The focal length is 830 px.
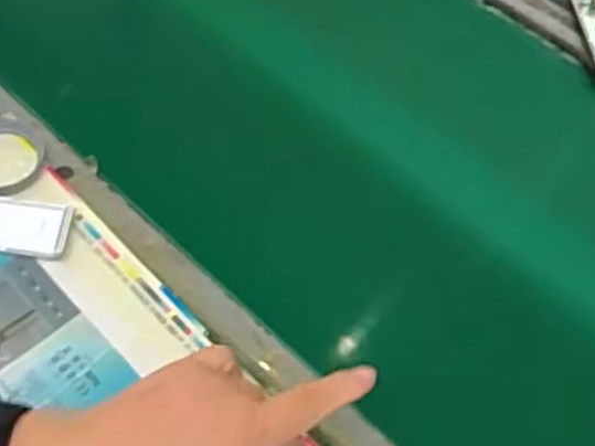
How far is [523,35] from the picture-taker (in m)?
0.747

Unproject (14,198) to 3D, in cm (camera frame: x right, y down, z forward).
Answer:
(-18.7, -1.6, 53.1)

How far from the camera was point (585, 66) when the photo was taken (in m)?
0.725

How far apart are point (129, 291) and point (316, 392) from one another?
15.9 cm

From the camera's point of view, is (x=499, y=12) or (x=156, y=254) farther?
(x=499, y=12)

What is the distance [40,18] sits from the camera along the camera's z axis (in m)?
0.765

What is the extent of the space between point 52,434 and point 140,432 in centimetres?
3.9

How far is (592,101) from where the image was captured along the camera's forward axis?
708mm

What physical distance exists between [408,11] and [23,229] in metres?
0.394

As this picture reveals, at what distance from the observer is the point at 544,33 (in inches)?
29.69

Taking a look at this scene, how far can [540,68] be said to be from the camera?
72.0 centimetres

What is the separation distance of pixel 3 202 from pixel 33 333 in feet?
0.318

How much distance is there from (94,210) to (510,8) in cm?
44.0

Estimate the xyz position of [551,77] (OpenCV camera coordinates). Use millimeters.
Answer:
(212, -123, 714)

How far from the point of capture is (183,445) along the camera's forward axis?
1.194 ft

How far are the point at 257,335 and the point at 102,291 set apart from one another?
10.0 cm

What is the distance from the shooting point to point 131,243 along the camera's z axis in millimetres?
532

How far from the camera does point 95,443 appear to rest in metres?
0.360

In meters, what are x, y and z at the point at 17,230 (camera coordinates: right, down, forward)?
(-0.180, 0.005, 0.516)
